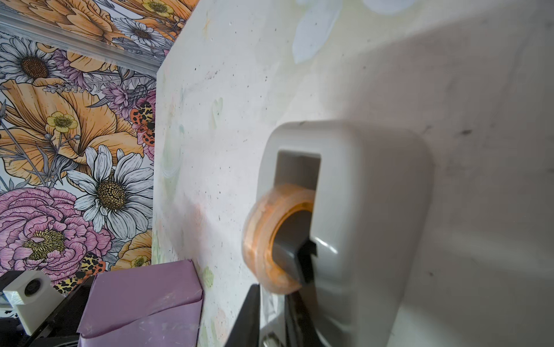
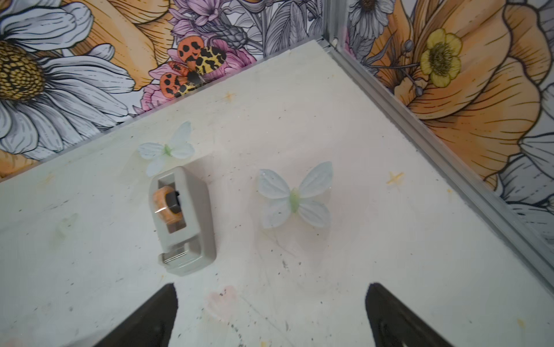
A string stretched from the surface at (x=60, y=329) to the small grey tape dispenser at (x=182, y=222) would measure 8 in.
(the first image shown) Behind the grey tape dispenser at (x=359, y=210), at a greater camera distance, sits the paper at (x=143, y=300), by 8 in.
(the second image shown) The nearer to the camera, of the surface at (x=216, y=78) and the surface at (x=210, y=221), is the surface at (x=210, y=221).
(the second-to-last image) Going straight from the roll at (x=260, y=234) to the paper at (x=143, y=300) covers 11 in.
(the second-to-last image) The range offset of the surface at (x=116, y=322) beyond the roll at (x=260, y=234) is 6 in.
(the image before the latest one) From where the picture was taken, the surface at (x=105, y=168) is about 27 in away.
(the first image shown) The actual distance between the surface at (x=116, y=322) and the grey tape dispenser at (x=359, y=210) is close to 12 in.
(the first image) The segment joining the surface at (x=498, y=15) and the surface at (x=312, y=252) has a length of 4 in.
